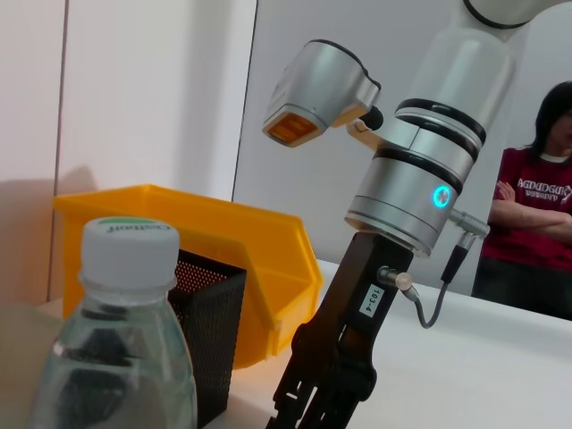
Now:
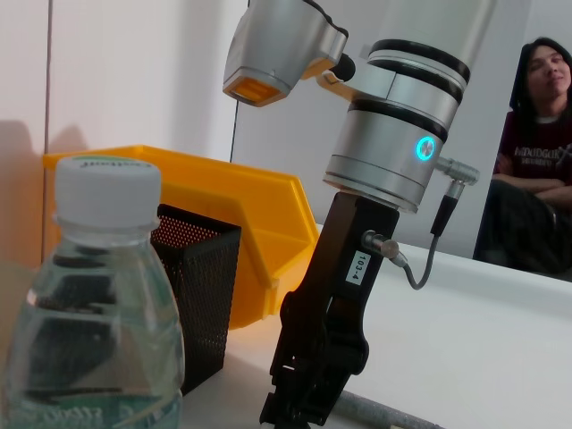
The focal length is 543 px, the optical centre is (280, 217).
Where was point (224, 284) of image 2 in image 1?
[229, 326]
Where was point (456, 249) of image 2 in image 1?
[455, 285]
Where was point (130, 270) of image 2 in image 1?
[149, 325]
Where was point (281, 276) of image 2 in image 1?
[284, 317]
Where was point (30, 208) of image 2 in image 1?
[41, 248]
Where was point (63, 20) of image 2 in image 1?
[78, 69]
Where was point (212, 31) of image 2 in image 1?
[217, 76]
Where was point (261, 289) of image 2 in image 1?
[264, 330]
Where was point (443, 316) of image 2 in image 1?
[443, 356]
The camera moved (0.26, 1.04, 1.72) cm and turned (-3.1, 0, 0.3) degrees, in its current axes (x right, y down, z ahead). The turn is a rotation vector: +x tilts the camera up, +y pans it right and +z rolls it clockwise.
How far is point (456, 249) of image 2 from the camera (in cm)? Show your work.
In image 1: (455, 285)
Lens distortion: small
Corrected for the turn = (455, 285) rotated by (3.1, 0, -0.3) degrees = (454, 254)
Parallax in y = 254 − 249 = 5 px, too small to triangulate
Depth ≈ 82.0 cm
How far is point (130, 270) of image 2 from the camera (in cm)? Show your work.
In image 1: (149, 325)
Lens distortion: small
Corrected for the turn = (149, 325) rotated by (3.1, 0, -0.3) degrees = (151, 295)
Parallax in y = 295 − 270 = 25 px
Pixels from centre = 295 − 217 = 78 px
Depth = (focal length × move down − pixels from centre × move ahead) / parallax = (543 × 1.04 − 78 × 1.72) / 25 = (564.72 − 134.16) / 25 = 430.56 / 25 = 17.2 cm
